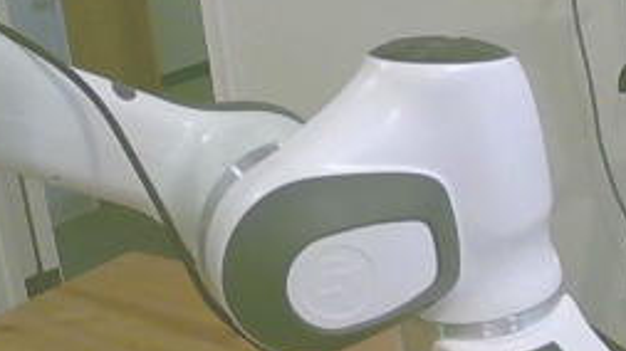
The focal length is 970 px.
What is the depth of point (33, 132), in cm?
48.3
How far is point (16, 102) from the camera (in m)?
0.47
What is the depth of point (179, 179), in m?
0.52
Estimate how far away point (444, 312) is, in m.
0.47
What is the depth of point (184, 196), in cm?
51.5
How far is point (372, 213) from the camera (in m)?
0.42
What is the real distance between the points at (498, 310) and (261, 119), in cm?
16.0
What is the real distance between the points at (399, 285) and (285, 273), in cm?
5.2
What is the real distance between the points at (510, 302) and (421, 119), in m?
0.10
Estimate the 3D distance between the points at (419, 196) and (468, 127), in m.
0.04
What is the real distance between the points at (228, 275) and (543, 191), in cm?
15.6
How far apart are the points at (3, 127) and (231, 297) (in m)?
0.14
